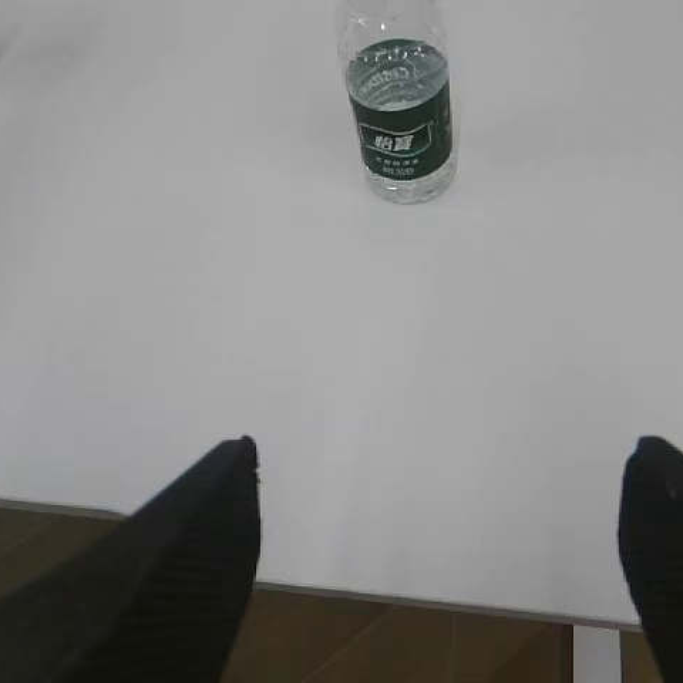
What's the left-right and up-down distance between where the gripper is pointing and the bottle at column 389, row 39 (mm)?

18 left, 54 up

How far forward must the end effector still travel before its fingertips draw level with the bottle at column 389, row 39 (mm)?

283

